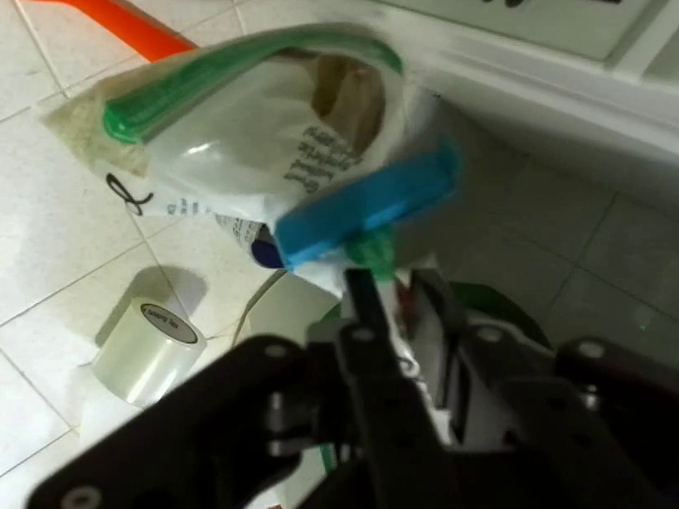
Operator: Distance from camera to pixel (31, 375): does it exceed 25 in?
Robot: nope
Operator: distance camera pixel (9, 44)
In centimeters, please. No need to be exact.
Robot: 28 cm
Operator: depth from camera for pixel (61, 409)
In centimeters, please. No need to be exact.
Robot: 41 cm
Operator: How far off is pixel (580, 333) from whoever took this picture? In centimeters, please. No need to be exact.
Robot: 53 cm
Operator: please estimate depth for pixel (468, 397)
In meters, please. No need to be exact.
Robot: 0.13 m
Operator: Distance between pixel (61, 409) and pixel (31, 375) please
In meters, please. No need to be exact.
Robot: 0.04 m
